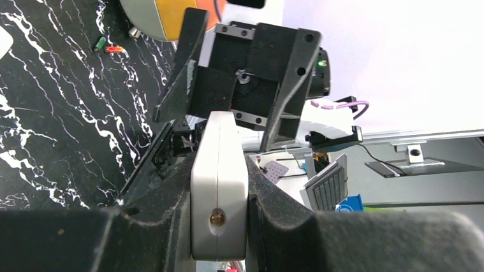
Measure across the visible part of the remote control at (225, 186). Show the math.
True size ≈ 1.9 cm
Edges: (190, 186), (247, 186)
Apparent size = 247 - 190 = 57 px
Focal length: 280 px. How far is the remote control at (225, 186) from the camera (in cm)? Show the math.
Depth = focal length * true size / apparent size = 280 * 1.9 / 57 = 9.3 cm
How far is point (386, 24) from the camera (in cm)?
69.8
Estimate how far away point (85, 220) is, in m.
0.034
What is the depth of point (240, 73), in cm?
27.1
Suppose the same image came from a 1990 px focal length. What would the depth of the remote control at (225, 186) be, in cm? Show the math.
Depth = focal length * true size / apparent size = 1990 * 1.9 / 57 = 66.3 cm
